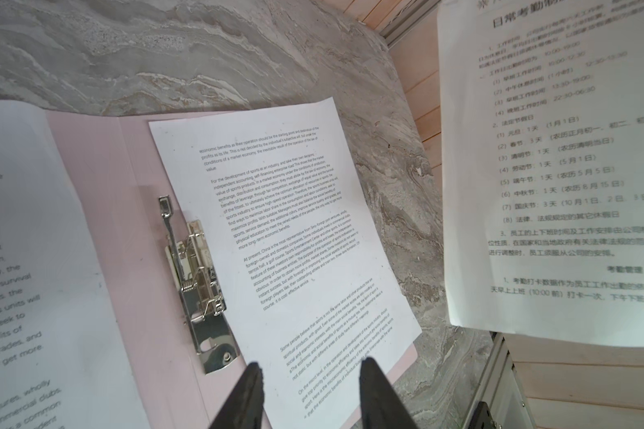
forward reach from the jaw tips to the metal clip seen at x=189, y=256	0.120 m
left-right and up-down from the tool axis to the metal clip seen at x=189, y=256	0.093 m left and 0.035 m down
